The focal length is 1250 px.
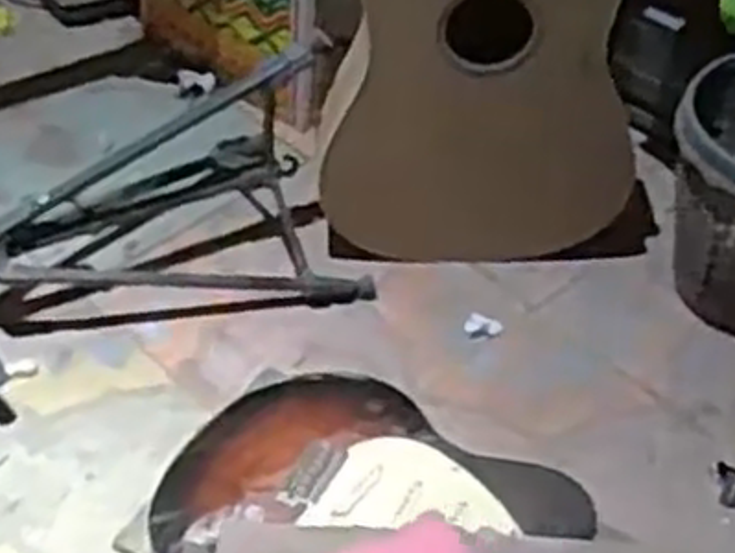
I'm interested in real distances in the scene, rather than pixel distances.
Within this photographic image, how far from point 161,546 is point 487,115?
57.4 centimetres

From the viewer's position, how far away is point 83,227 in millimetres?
1546

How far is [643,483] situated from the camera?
1.34 m

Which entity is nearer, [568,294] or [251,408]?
[251,408]

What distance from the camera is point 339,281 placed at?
4.958ft

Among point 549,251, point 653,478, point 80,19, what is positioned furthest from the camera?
point 80,19

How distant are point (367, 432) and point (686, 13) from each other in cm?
74.9

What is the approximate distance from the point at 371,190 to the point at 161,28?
52.9 centimetres

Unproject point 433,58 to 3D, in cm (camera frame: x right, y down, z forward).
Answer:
(7.3, -23.9, 135.2)

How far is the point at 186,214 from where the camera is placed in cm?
166.1

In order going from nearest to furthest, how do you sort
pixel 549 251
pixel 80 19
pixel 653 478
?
pixel 653 478, pixel 549 251, pixel 80 19

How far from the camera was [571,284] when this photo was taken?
1.58 metres

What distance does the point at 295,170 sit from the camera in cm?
155.9

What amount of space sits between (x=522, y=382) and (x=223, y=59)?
655 millimetres

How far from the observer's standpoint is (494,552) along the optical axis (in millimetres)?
838

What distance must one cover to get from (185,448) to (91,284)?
323mm

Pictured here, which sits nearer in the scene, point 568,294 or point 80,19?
point 568,294

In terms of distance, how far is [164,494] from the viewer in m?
1.29

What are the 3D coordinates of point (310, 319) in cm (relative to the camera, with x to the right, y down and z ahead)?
(-6.7, 4.9, 148.1)

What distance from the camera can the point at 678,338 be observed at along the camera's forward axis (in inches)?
60.10

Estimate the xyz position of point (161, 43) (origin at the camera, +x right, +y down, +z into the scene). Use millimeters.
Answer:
(-310, -350, 1859)

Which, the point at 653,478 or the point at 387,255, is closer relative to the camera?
the point at 653,478

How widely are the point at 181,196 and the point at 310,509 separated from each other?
551mm
